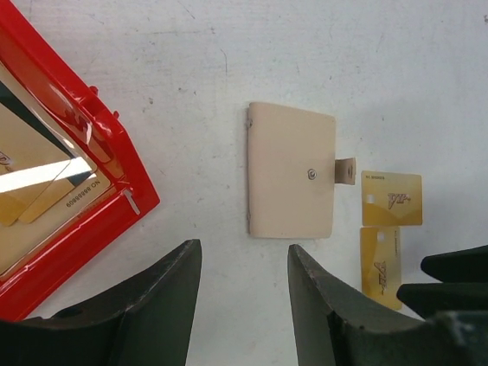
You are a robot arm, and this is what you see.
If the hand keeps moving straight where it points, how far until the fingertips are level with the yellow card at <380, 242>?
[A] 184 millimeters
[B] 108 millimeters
B
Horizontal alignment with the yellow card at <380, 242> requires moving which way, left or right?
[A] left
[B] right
B
